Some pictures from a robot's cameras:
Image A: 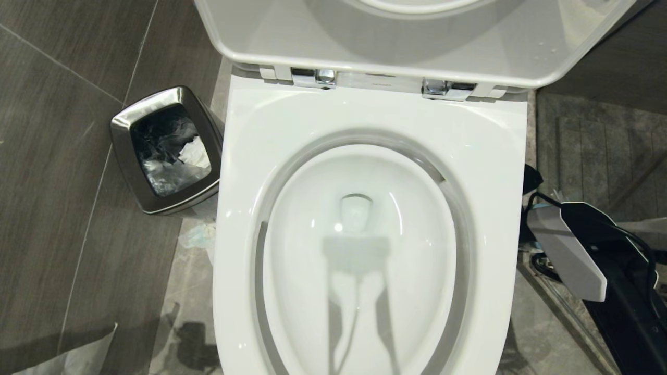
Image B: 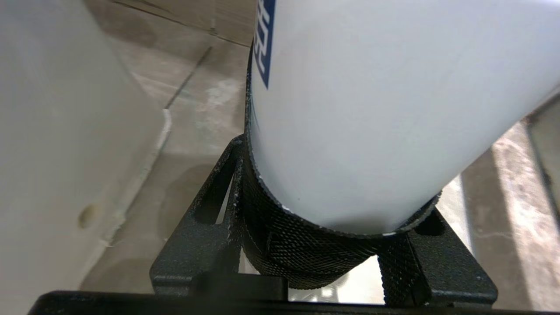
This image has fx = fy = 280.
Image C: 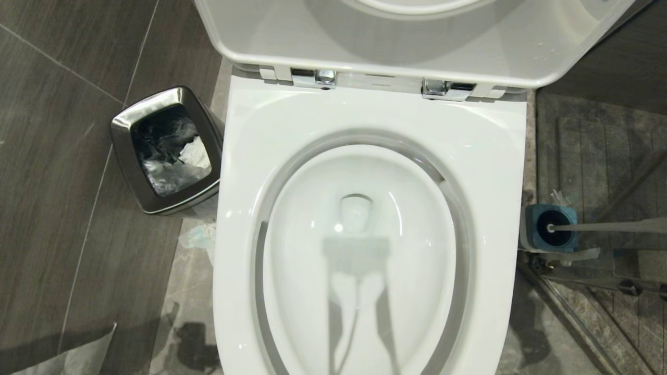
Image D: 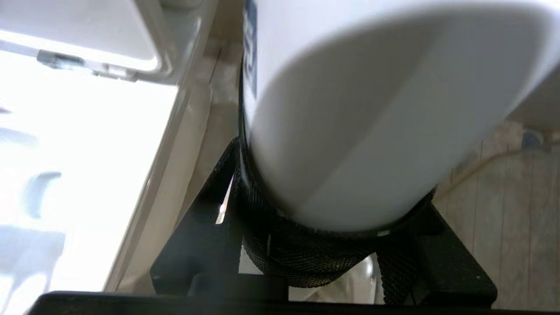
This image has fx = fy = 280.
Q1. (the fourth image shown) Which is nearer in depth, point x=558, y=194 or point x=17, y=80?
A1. When point x=558, y=194 and point x=17, y=80 are compared by distance to the camera, the closer is point x=17, y=80.

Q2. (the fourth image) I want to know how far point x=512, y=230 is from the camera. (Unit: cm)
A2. Point x=512, y=230 has a depth from the camera of 74.5 centimeters.

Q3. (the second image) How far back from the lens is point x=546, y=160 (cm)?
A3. Point x=546, y=160 lies at roughly 27.9 centimeters from the camera.

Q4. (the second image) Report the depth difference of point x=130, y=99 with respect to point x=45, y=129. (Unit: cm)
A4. Along the optical axis, point x=130, y=99 lies beyond point x=45, y=129 by 7.0 centimeters.

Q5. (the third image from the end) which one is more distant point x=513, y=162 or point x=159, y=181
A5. Of point x=513, y=162 and point x=159, y=181, the more distant from the viewpoint is point x=513, y=162.

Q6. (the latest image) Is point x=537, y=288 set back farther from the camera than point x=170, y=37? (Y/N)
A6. Y

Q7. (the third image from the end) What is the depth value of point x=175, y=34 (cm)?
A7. The estimated depth of point x=175, y=34 from the camera is 36.8 centimeters.

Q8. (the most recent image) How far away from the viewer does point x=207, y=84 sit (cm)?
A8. The depth of point x=207, y=84 is 78.4 centimeters.

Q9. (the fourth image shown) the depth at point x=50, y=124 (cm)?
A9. From the lens, point x=50, y=124 is about 30.6 centimeters away.

